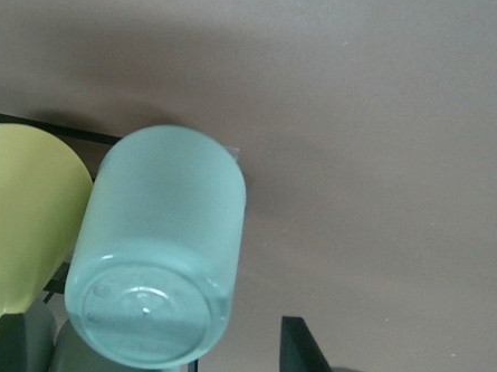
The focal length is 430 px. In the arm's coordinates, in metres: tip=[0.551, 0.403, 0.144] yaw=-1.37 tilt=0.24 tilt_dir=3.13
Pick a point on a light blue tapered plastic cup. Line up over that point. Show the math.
Light blue tapered plastic cup: at (155, 257)
Spot straight below the gripper: (158, 326)
Gap right in the picture ≈ 0.002 m
Gap up in the picture ≈ 0.037 m
Picture right, in the arm's axes = (cos(yaw), sin(yaw)) = (cos(-1.37), sin(-1.37)) = (0.199, -0.980)
Picture up, in the arm's axes = (-sin(yaw), cos(yaw)) = (0.980, 0.199)
Move = gap right · picture right + gap up · picture up = 0.002 · (0.199, -0.980) + 0.037 · (0.980, 0.199) = (0.037, 0.005) m
Goal = tip + move = (0.551, 0.403) + (0.037, 0.005) = (0.588, 0.408) m
Distance to move = √(0.037² + 0.005²) = 0.037 m
Lined up before moving (within 0.02 m)? 0.037 ≥ 0.02, so no
